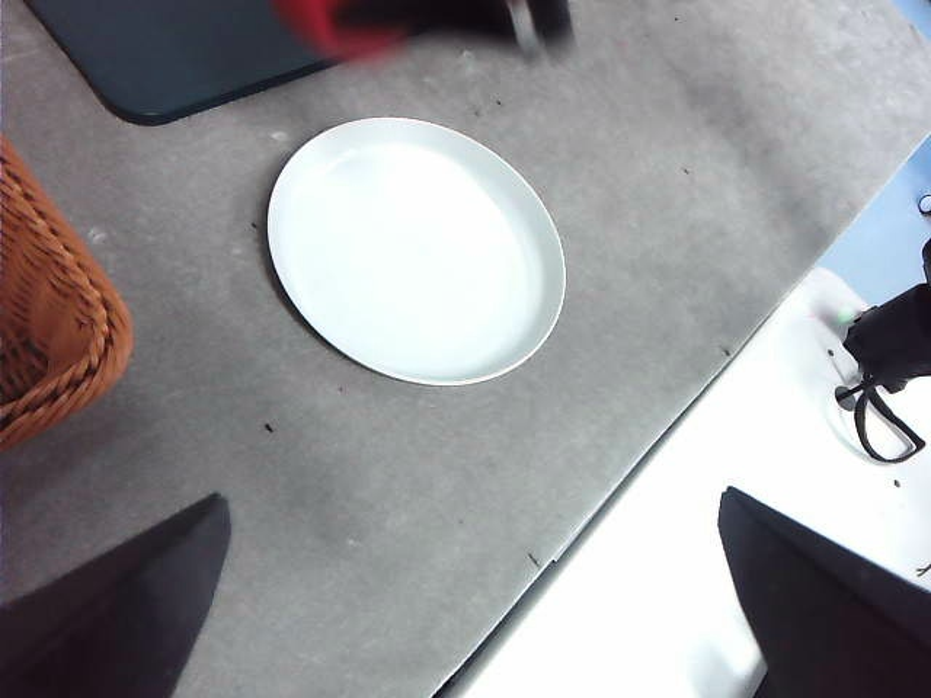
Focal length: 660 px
Prompt: Which thirds line would the wicker basket located at <66, 326> have to cross the centre of the frame to reach: left or right?
1) right 2) left
Response: 1) right

Prompt: If this photo were printed and then turned round through a half circle, which side would the wicker basket located at <66, 326> be on, right or left?
1) right 2) left
Response: 1) right

